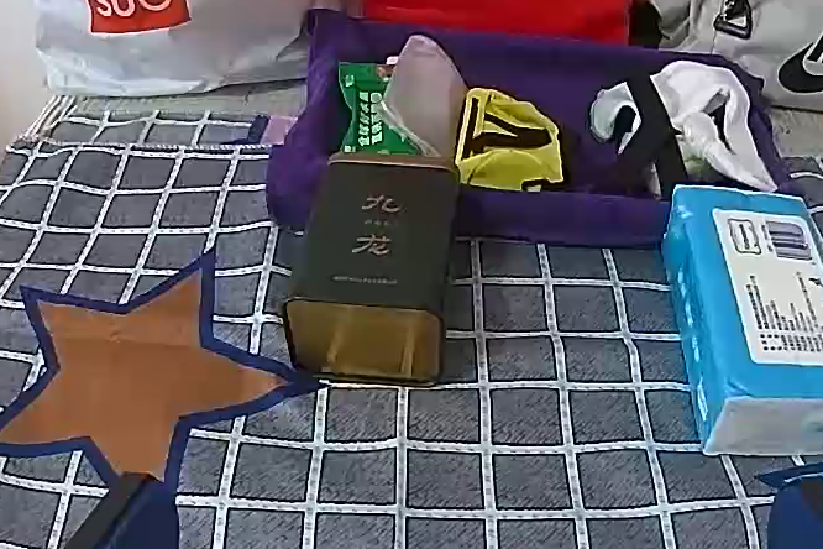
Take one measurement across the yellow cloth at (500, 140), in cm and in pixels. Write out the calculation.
Actual span ≈ 7.5 cm
Endpoints: (459, 134), (562, 151)
Apparent span = √((562 - 459)² + (151 - 134)²) = 104 px
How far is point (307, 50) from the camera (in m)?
0.578
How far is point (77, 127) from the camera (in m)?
0.532
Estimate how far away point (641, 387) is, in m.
0.411
